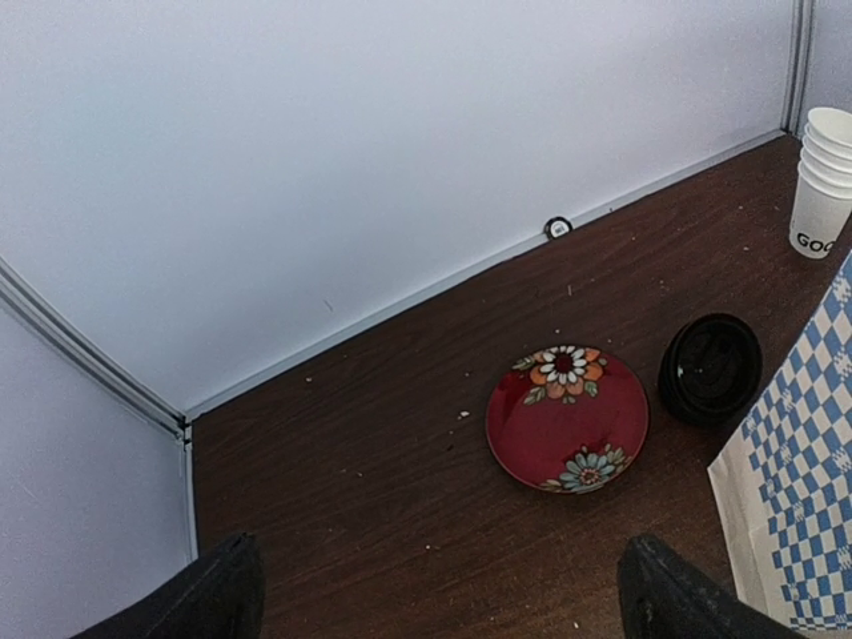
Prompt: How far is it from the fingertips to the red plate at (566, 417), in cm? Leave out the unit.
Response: 34.6

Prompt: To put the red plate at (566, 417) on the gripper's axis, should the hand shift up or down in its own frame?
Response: down

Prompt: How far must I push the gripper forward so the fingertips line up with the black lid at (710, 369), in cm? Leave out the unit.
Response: 24.1

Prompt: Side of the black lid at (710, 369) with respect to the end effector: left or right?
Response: right

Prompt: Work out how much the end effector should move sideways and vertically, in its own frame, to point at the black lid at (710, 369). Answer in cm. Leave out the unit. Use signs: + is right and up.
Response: 23.7, -8.5

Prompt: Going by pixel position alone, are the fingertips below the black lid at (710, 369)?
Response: yes

